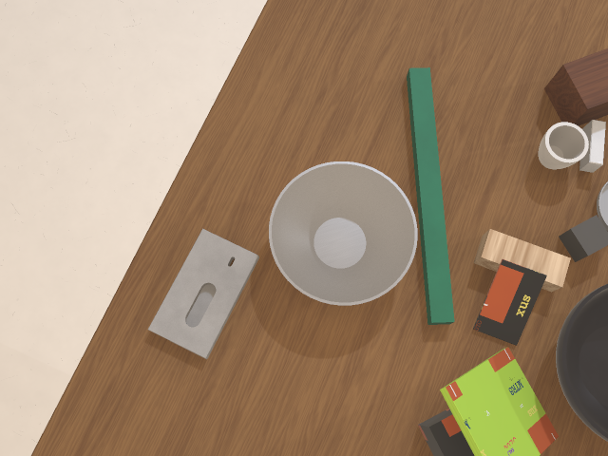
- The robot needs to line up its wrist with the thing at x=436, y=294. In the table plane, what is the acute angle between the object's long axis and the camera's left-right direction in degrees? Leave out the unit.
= 88
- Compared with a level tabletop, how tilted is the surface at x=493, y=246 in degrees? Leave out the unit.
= 0
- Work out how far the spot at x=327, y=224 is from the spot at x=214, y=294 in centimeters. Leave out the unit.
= 14.1
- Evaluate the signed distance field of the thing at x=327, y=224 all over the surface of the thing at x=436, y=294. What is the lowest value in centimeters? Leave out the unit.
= 2.9
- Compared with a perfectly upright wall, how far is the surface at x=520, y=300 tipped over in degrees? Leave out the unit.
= 66
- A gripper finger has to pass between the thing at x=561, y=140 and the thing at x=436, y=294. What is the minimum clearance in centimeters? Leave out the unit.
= 10.9
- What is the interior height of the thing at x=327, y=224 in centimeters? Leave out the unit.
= 4.9
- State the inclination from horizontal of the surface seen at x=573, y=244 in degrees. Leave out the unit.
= 90
